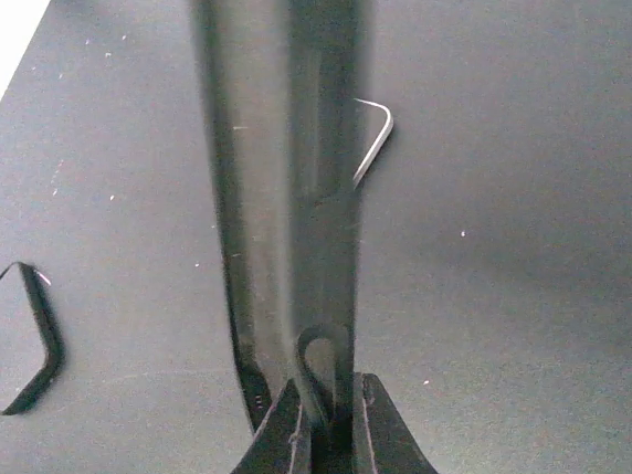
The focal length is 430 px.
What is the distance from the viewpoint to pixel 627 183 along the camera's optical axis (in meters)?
0.21

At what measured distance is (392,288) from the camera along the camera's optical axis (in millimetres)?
249

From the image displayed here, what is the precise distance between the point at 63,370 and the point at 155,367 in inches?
4.49

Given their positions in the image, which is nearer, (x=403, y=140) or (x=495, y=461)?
(x=495, y=461)

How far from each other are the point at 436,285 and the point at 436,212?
1.72 inches

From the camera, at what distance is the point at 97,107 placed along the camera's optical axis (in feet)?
1.64

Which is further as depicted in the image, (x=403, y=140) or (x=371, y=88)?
(x=371, y=88)

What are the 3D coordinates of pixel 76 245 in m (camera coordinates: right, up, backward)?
(-0.236, -0.009, -0.424)

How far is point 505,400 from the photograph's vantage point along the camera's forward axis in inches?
7.95

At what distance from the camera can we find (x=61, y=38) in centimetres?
62.5

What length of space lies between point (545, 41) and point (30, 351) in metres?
0.47

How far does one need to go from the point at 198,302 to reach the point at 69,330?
0.15 m

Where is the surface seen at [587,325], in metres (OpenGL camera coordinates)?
(0.126, -0.041, -0.196)

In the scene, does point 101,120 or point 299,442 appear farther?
point 101,120

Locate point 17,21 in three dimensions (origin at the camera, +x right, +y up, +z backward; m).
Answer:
(-0.477, 0.344, -0.695)

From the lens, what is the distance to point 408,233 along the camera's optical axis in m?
0.26

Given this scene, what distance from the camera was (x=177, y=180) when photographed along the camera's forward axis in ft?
1.25

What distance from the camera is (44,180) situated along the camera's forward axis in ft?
1.65

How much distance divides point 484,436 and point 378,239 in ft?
0.40

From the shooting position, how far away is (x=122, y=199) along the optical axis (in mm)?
412

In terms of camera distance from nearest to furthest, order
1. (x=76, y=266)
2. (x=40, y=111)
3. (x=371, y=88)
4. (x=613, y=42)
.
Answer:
(x=613, y=42)
(x=371, y=88)
(x=76, y=266)
(x=40, y=111)

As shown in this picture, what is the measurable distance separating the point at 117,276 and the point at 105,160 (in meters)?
0.14

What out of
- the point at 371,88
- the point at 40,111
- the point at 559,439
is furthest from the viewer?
the point at 40,111
